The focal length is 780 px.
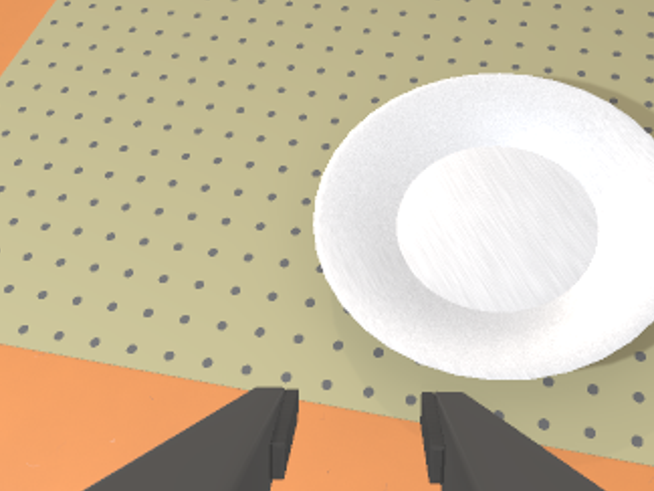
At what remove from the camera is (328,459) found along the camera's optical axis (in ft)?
0.909

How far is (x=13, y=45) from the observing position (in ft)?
1.398

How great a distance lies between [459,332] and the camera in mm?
282

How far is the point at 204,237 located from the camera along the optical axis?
0.337 metres

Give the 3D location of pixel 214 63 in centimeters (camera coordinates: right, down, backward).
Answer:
(-5.7, -9.2, -39.6)

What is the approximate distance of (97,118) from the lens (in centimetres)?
38.6

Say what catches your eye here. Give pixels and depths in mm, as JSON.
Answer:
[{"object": "plate", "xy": [501, 227], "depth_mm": 312}]

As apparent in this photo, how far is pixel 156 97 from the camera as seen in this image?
388 mm

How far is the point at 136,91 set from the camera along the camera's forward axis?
1.286 feet

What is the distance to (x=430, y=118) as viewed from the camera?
0.339m
